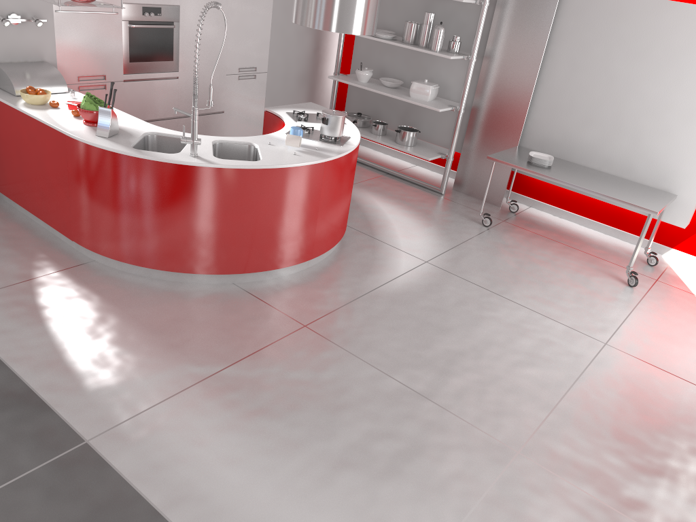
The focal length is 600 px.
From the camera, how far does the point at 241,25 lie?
20.3 feet

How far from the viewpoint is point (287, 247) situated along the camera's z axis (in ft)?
14.0

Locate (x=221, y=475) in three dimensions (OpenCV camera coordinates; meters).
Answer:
(-0.57, 0.97, 2.72)

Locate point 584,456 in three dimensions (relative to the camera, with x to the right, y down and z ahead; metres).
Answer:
(1.25, 1.03, 3.17)

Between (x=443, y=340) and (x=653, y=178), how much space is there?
2.94 metres

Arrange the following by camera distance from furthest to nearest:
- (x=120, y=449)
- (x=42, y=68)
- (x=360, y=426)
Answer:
(x=42, y=68) > (x=360, y=426) > (x=120, y=449)

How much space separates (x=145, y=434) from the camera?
2864 mm

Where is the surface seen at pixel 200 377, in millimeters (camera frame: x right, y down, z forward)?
(-803, 636, 3289)

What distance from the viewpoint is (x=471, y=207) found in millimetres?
6310

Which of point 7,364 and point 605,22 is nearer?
point 7,364

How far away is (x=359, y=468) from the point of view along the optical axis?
9.41 feet

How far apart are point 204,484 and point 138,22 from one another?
4235mm

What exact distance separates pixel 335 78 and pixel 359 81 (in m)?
0.27

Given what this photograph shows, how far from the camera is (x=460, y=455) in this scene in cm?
305

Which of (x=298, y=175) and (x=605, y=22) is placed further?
(x=605, y=22)

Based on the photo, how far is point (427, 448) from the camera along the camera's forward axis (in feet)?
10.0

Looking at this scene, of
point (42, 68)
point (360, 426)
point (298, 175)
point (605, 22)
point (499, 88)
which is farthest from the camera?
point (499, 88)

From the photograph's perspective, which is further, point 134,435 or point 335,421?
point 335,421

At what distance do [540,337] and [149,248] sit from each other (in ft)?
8.92

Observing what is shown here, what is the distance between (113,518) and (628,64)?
532 cm

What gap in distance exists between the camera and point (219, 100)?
6348mm

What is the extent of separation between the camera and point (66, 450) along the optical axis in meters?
2.72

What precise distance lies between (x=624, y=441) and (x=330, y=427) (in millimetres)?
1638
